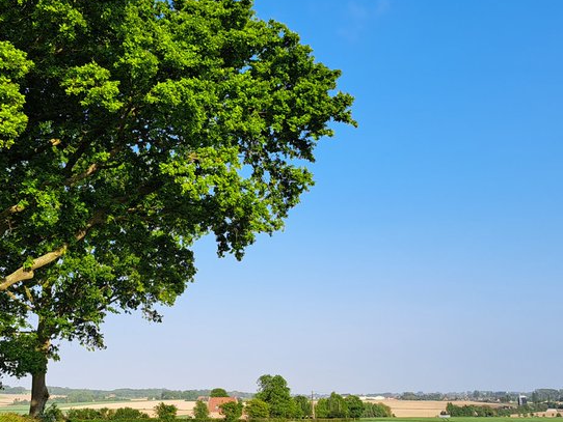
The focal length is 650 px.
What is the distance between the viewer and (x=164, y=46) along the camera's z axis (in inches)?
720

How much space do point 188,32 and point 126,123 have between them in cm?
340

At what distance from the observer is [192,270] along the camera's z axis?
961 inches

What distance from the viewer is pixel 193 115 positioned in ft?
59.7

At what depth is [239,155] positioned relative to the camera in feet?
69.7

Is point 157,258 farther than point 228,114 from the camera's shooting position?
Yes

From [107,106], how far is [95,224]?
5.22 meters

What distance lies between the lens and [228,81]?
20.2 meters

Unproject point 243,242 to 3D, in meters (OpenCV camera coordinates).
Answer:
(-1.35, 1.08, 21.89)

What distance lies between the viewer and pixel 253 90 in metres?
20.9

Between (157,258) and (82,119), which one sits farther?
(157,258)

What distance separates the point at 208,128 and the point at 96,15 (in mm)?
4444

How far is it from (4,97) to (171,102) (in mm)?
4344

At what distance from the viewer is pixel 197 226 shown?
22102 millimetres

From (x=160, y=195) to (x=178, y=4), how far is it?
6.53 m

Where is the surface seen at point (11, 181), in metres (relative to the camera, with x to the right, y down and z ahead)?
(-8.33, -0.92, 19.12)

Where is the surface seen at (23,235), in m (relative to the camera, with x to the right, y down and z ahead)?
(-8.75, 0.82, 20.88)

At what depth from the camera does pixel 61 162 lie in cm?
1957

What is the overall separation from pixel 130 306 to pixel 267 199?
1346 centimetres

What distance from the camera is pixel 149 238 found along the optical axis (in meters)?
22.4
